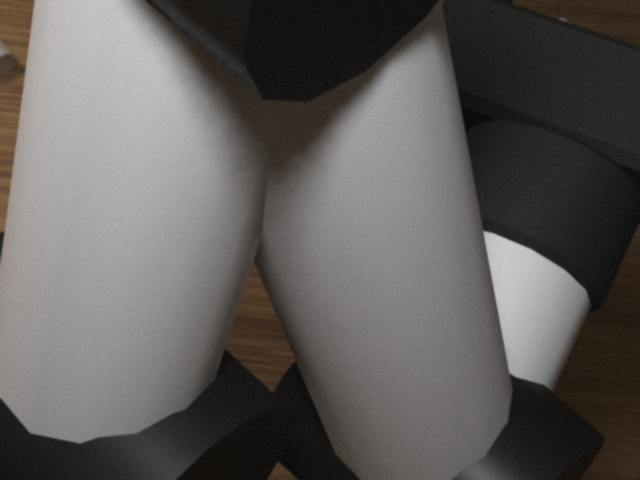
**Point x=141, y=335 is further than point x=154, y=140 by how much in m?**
0.053

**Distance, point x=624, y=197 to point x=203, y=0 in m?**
0.300

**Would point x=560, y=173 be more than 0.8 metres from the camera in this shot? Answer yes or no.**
No.

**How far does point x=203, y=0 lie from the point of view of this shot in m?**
0.262

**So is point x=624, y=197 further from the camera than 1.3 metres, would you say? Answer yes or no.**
No.

